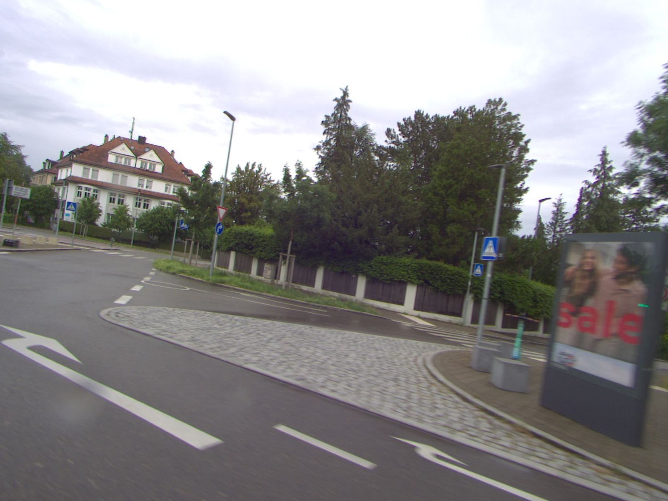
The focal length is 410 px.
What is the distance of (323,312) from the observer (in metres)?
16.6

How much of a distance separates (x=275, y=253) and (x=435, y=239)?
10207mm

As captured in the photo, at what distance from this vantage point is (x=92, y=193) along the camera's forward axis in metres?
64.1

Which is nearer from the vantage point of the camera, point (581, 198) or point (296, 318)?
point (296, 318)

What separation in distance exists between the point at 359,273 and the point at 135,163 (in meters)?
58.4

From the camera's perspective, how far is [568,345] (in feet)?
19.5

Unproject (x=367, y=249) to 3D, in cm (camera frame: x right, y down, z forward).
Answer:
(186, -6, 2305)

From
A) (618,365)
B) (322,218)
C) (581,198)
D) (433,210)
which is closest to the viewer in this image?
(618,365)

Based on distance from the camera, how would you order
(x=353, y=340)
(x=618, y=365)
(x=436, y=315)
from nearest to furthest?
1. (x=618, y=365)
2. (x=353, y=340)
3. (x=436, y=315)

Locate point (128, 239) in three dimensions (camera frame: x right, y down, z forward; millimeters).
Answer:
(-31163, -1604, 61579)

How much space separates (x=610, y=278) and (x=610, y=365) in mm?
1072

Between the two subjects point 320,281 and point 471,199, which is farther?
point 320,281

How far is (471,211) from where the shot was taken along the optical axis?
22450 mm

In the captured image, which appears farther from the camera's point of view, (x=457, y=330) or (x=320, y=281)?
(x=320, y=281)

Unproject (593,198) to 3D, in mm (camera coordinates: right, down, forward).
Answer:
(26523, -5157, 43318)

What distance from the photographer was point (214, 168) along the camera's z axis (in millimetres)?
25945

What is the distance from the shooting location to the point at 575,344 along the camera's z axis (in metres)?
5.84

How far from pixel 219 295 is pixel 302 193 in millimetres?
6398

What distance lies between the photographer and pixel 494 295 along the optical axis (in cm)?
2337

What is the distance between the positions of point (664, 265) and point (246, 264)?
86.2 ft

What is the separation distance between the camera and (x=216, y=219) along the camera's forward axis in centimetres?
2475

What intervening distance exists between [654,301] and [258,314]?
9.87 m

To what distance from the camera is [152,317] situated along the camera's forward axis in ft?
28.5
